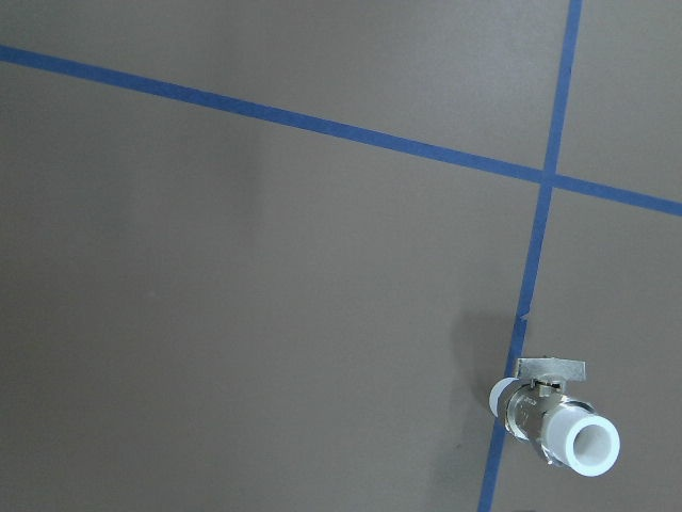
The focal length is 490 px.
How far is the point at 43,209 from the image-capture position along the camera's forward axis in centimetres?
32.6

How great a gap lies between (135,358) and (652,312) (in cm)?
38.2

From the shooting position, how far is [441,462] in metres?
0.359

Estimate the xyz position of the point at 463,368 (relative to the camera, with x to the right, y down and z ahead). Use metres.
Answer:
(0.089, 0.080, 0.361)

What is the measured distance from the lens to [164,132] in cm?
33.5

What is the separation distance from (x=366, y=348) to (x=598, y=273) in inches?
7.33

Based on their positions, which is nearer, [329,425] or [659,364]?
[329,425]

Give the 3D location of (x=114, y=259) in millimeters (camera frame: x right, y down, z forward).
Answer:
(-152, 1, 331)

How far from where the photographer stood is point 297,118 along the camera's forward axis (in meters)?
0.347

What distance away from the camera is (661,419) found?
0.381 metres

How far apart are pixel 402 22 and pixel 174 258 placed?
0.763ft

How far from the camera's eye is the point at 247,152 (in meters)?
0.343

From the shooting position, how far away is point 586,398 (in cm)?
37.3

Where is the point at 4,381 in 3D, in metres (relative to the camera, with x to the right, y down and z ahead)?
(-0.220, 0.081, 0.322)

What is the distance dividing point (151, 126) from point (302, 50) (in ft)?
0.381

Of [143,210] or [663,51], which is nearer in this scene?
[143,210]

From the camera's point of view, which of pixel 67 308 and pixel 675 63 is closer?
pixel 67 308

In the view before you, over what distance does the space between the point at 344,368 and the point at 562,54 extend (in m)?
0.284

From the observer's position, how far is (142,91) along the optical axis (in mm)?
334

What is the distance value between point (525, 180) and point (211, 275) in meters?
0.238

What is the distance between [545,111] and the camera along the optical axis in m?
0.370
